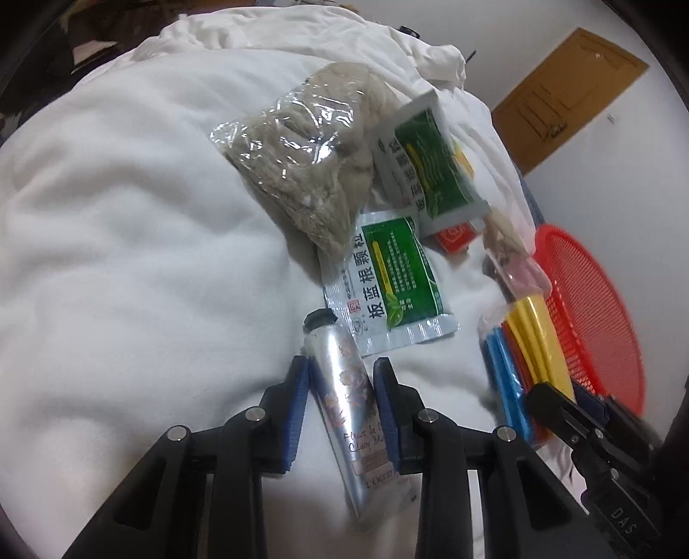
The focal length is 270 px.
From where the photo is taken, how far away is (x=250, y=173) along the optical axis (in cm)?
11.6

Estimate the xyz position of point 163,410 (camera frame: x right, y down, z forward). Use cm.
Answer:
(-5.6, 3.6, 6.5)

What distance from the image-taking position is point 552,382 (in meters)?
0.103

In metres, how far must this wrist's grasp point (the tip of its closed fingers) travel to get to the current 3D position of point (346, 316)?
0.026

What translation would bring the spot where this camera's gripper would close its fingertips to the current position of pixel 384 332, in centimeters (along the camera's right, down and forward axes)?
(2.3, -1.6, 0.5)

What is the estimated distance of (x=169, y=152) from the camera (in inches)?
3.46

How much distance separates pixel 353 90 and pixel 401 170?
0.069 metres

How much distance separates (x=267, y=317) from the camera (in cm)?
11.0

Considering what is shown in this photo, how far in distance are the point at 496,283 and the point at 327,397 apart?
0.167 meters

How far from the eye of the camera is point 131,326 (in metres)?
0.070

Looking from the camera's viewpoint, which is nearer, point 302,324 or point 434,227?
point 302,324

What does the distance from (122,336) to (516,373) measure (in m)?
0.185

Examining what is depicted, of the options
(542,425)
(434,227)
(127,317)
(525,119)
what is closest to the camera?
(127,317)

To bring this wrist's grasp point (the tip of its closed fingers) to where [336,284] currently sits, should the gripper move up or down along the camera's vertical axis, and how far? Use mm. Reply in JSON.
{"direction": "up", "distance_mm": 41}

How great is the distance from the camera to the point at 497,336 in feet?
0.454

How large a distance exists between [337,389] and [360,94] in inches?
7.25

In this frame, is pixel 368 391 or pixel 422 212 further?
pixel 422 212

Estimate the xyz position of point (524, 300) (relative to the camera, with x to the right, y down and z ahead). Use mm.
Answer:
(109, 3, 130)

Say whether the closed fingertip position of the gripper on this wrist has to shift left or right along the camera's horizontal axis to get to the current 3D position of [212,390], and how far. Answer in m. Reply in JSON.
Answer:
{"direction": "left", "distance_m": 0.043}

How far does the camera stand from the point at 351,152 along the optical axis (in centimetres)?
14.1

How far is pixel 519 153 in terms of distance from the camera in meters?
1.490

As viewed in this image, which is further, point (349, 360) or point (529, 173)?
point (529, 173)

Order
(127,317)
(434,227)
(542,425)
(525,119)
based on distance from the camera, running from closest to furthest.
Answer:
(127,317)
(542,425)
(434,227)
(525,119)

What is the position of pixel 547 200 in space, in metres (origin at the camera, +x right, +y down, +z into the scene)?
(1.363, -0.628, 1.256)

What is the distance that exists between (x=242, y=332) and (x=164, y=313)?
3.2 centimetres

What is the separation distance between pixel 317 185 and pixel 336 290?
0.057 metres

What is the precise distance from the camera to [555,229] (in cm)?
29.4
